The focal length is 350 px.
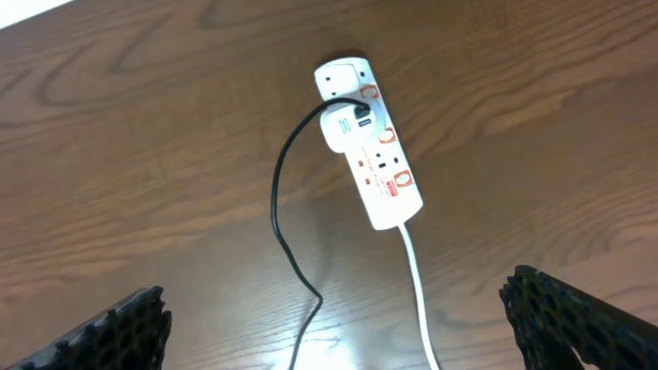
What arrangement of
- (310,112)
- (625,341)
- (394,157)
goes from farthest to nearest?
(310,112) > (394,157) > (625,341)

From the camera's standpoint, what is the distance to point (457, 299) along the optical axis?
1.416 ft

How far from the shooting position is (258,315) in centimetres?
44.0

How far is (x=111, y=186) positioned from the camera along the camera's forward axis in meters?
0.446

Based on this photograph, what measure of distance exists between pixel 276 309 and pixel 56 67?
1.416 ft

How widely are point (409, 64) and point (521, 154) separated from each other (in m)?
0.177

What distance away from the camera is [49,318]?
0.449 meters

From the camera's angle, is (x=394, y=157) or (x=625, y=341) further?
(x=394, y=157)

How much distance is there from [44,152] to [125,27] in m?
0.198

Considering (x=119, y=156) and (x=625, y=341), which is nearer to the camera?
(x=625, y=341)

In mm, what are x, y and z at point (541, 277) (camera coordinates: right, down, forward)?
(50, 22, 83)

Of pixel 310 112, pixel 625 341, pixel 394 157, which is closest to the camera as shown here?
pixel 625 341

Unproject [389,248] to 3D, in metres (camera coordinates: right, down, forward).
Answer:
(0.076, 0.079, 0.434)

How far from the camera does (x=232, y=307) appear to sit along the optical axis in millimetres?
441

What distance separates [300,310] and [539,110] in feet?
1.269

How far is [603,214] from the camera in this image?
42.5cm

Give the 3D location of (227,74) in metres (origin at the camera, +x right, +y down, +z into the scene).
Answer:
(-0.130, -0.142, 0.440)

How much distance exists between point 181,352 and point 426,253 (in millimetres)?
337

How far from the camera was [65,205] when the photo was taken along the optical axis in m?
0.448

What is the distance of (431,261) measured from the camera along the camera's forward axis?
0.433 meters

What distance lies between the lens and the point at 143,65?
17.46 inches

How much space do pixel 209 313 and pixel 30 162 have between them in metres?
0.313

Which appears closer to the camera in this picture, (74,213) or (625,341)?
(625,341)
